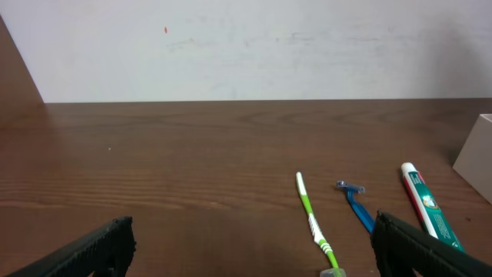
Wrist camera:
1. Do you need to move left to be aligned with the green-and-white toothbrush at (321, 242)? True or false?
False
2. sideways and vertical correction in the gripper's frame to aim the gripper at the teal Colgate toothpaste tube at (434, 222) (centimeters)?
It's 20.9 centimeters right and 13.2 centimeters down.
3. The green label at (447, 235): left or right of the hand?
Right!
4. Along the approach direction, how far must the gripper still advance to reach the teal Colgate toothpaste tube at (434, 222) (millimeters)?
136 millimeters in the pointing direction.
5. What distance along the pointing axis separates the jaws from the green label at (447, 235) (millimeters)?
121 millimeters forward.
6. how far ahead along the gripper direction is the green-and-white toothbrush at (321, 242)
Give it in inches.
The green-and-white toothbrush at (321, 242): 4.7 inches.
